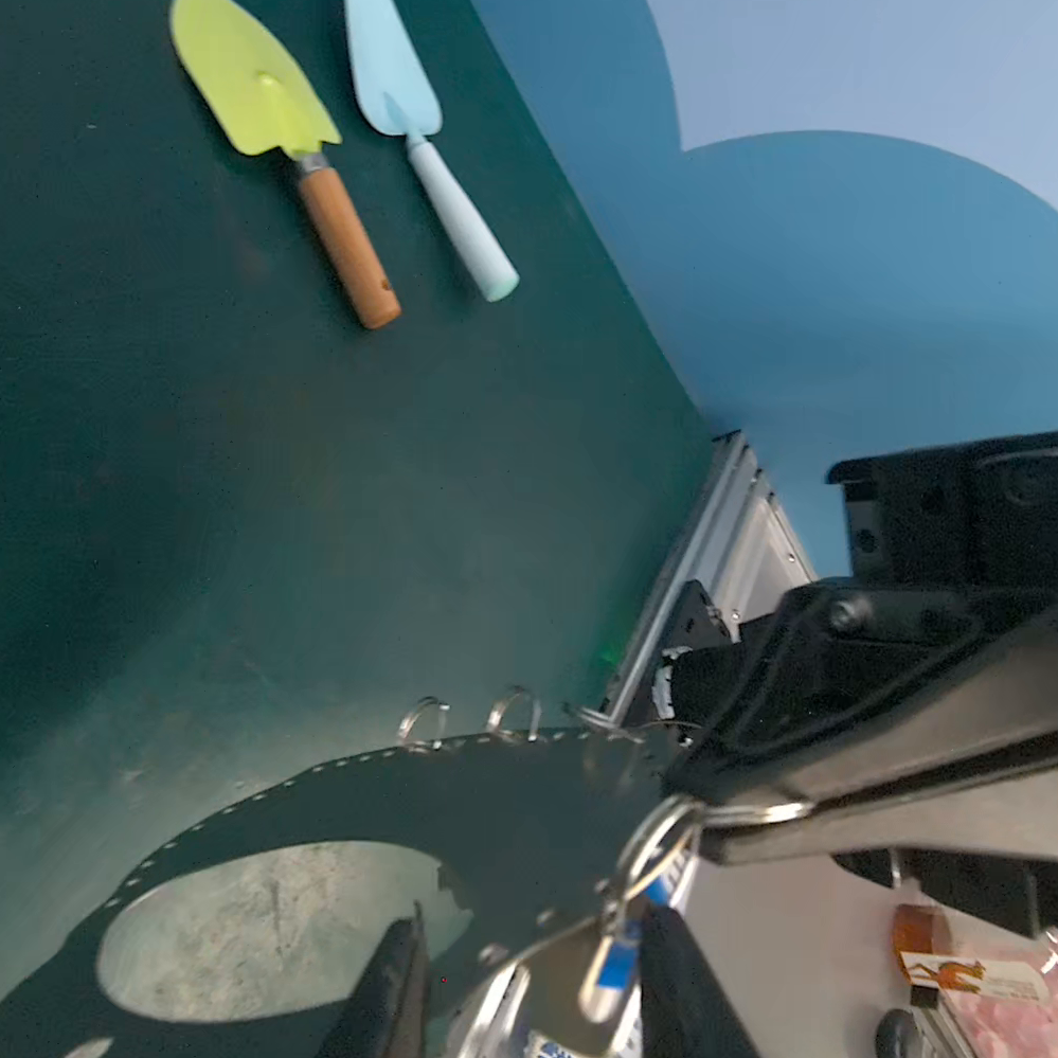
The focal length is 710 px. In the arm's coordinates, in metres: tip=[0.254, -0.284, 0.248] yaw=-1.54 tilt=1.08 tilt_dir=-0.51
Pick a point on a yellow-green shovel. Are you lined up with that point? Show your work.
Yellow-green shovel: pixel (269, 111)
Where the gripper would land if lowered straight down: (53, 896)
Gap right in the image ≈ 0.018 m
Gap up in the image ≈ 0.352 m
Image right, in the arm's axes = (cos(yaw), sin(yaw)) = (cos(-1.54), sin(-1.54)) = (0.031, -1.000)
Image up, in the arm's axes = (-sin(yaw), cos(yaw)) = (1.000, 0.031)
Move = gap right × image right + gap up × image up = 0.018 × (0.031, -1.000) + 0.352 × (1.000, 0.031) = (0.353, -0.007) m
New position = tip + move = (0.254, -0.284) + (0.353, -0.007) = (0.607, -0.291) m
Length of the move = √(0.353² + (-0.007)²) = 0.353 m
Lined up (within 0.02 m)? 0.353 ≥ 0.02, so no
